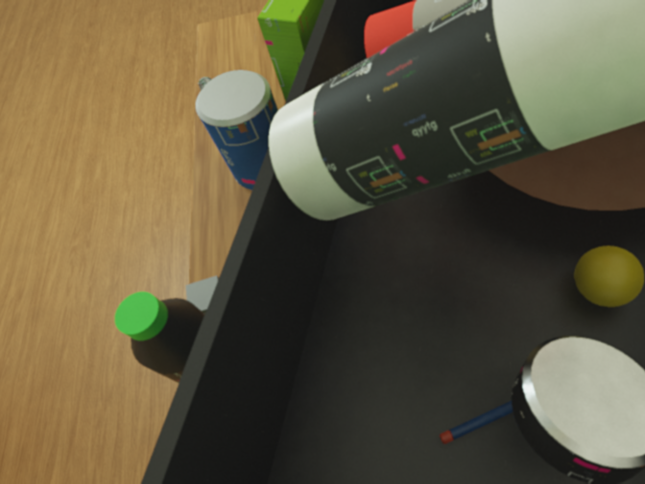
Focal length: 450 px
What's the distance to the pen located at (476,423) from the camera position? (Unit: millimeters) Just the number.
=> 349
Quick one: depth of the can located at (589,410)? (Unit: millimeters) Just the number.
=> 256
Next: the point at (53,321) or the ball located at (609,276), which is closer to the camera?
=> ball located at (609,276)
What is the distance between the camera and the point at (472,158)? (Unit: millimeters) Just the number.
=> 234
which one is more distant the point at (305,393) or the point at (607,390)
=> point at (305,393)
